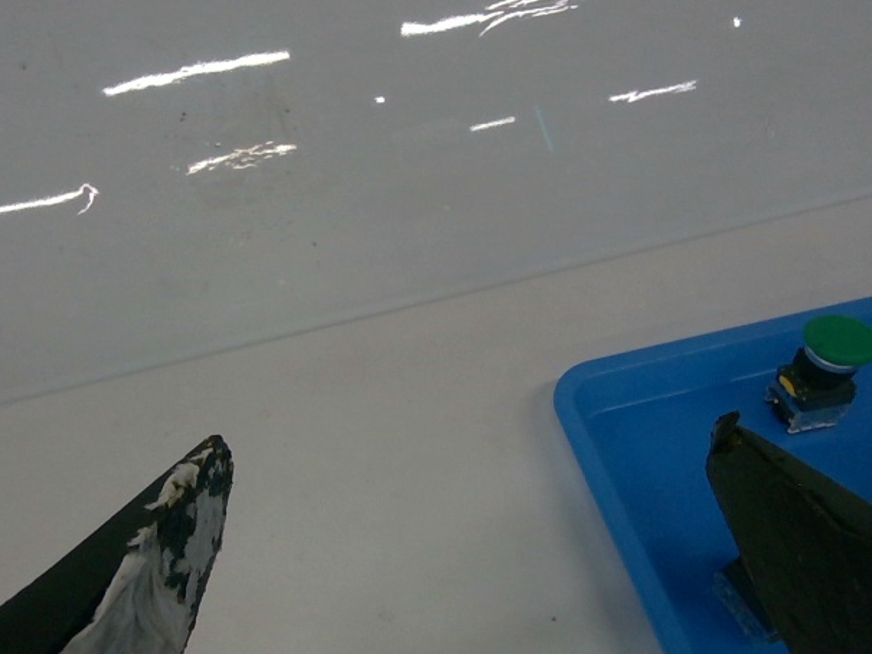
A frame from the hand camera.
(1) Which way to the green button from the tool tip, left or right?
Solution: right
